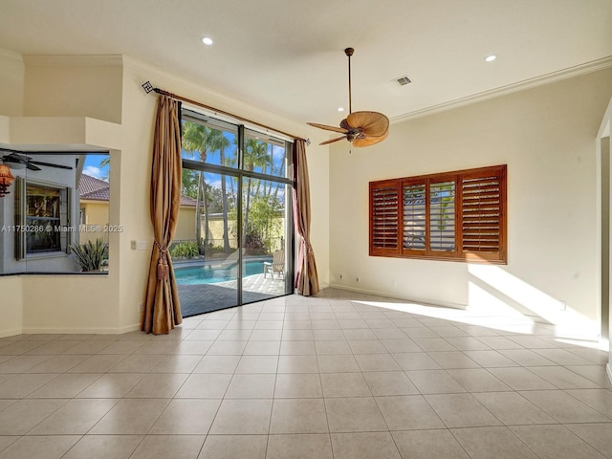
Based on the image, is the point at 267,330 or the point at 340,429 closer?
the point at 340,429

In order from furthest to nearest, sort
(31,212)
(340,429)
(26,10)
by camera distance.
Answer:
(31,212) → (26,10) → (340,429)

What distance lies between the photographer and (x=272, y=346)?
11.0 feet

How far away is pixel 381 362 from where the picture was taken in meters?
2.96

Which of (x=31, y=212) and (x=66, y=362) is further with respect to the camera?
(x=31, y=212)

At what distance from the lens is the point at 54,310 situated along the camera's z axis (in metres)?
3.75

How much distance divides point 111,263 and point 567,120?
257 inches

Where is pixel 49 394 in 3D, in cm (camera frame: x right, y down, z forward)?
(-215, 138, 237)

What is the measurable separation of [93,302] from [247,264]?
7.56 feet

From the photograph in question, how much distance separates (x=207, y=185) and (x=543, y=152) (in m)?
5.13

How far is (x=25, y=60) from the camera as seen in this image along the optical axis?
370cm

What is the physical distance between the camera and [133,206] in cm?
383

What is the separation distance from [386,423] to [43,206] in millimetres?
4922

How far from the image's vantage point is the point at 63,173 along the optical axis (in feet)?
13.0

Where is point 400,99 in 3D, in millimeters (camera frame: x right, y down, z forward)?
(1601, -2202, 4816)

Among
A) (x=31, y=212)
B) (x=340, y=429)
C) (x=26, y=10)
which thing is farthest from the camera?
(x=31, y=212)

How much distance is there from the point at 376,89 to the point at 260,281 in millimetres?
3972

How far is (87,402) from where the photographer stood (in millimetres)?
2268

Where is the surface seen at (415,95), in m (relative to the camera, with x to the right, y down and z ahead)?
(1.79, -2.20, 4.63)

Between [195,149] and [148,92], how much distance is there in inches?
38.0

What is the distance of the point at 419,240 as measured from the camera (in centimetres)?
534

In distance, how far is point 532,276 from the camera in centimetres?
420

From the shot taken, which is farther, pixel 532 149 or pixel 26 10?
pixel 532 149
